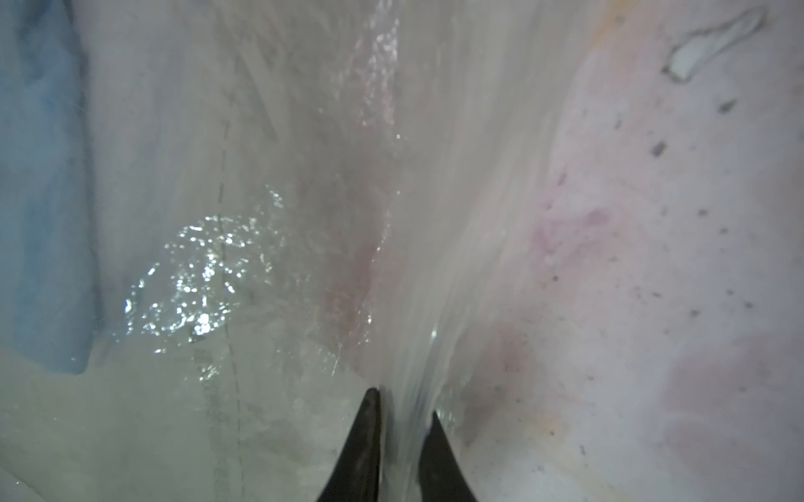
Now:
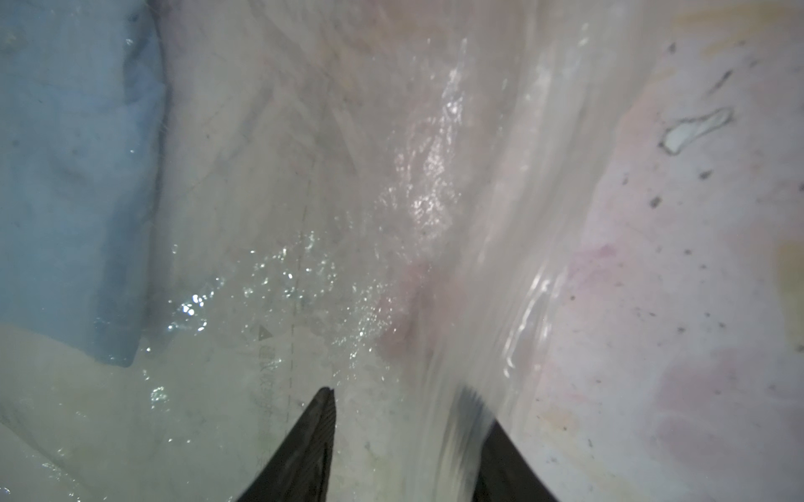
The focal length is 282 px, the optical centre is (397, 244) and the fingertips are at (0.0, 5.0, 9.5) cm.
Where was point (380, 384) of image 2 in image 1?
[333, 384]
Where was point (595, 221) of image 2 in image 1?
[580, 179]
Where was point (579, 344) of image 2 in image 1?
[566, 335]
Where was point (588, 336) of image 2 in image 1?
[577, 324]
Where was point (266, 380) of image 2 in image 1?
[209, 386]
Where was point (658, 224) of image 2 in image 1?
[663, 178]
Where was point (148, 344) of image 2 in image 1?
[98, 349]
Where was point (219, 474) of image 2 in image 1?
[181, 487]
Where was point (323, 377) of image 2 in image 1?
[271, 378]
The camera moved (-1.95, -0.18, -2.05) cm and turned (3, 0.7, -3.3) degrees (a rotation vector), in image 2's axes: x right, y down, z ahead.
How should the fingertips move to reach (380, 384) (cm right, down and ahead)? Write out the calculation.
In image 1: (333, 384)
Lens distortion: small
Corrected for the turn = (333, 384) rotated by (-3, -0.7, 3.3) degrees = (319, 399)
Shift in x = 319 - 380 = -61 px
Pixels from centre = 319 - 397 = -78 px
Depth = (focal length · move right - pixels from centre · move ahead) / shift = (282 · (-1.95) - (-78) · (-2.05)) / (-61) = (-549.9 - 159.9) / (-61) = -709.8 / (-61) = 11.6 cm
Right of the camera ≈ -0.7 cm
Down from the camera ≈ 5.4 cm
Offset = (right, down, depth) - fingertips = (-0.7, 5.4, 11.6) - (0.0, 5.0, 9.5) = (-0.7, 0.4, 2.1) cm
Would the fingertips close on that exact spot? no
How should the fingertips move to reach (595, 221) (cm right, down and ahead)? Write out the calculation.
In image 1: (580, 179)
Lens distortion: small
Corrected for the turn = (580, 179) rotated by (-3, -0.7, 3.3) degrees = (576, 205)
Shift in x = 576 - 595 = -19 px
Pixels from centre = 576 - 397 = 179 px
Depth = (focal length · move right - pixels from centre · move ahead) / shift = (282 · (-1.95) - 179 · (-2.05)) / (-19) = (-549.9 - (-366.95)) / (-19) = -182.95 / (-19) = 9.6 cm
Right of the camera = (x - centre x) · depth / focal length = (595 - 397) · 9.6 / 282 = 6.7 cm
Down from the camera = (y - centre y) · depth / focal length = (221 - 244) · 9.6 / 282 = -0.8 cm
Offset = (right, down, depth) - fingertips = (6.7, -0.8, 9.6) - (0.0, 5.0, 9.5) = (6.7, -5.8, 0.1) cm
Would the fingertips close on that exact spot? no
